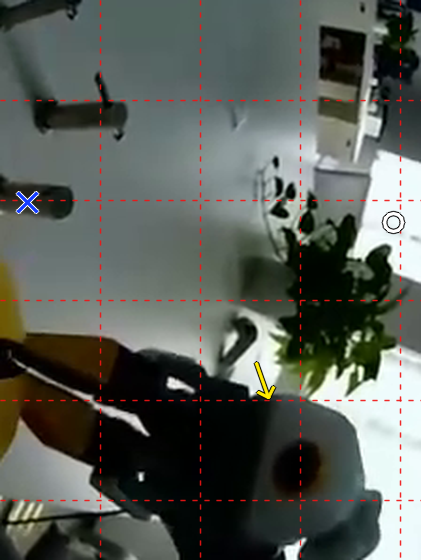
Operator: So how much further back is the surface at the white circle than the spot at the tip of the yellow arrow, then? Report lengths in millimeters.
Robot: about 3267 mm
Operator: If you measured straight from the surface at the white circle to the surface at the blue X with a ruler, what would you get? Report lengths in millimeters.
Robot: about 3761 mm
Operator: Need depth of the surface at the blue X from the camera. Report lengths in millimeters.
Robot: about 217 mm
